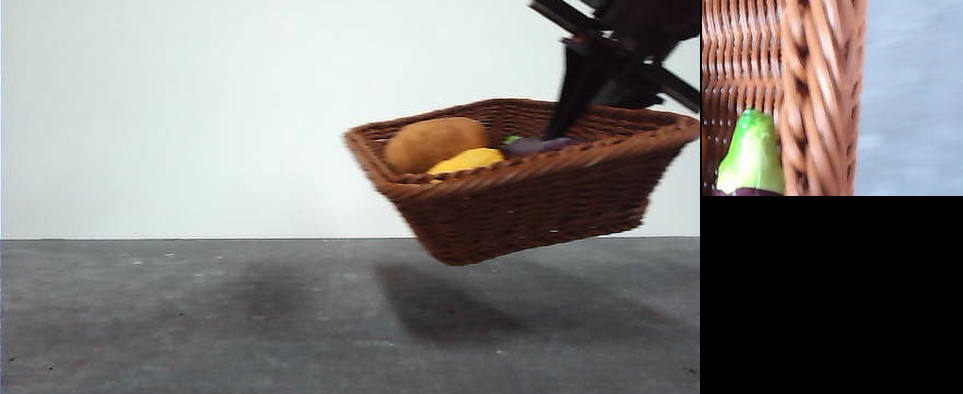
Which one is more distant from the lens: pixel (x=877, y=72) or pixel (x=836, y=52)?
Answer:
pixel (x=877, y=72)
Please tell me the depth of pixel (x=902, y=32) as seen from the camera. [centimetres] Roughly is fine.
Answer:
28 cm
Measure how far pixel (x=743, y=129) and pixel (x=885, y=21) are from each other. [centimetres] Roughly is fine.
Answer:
17 cm
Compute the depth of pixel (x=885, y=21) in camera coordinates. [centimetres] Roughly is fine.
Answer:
29 cm
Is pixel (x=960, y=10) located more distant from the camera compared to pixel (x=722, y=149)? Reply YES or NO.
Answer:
YES
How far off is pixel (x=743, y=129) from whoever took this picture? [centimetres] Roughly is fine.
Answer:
15 cm
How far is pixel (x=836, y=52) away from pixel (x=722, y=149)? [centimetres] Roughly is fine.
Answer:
11 cm
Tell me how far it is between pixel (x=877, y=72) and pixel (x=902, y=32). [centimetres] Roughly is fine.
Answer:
3 cm
